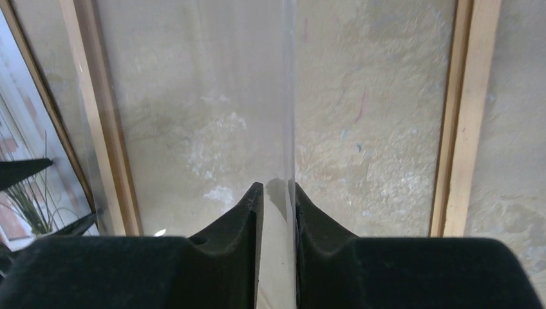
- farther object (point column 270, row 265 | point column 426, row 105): point column 270, row 265
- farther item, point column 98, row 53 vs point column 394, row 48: point column 98, row 53
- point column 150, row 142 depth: 282 millimetres
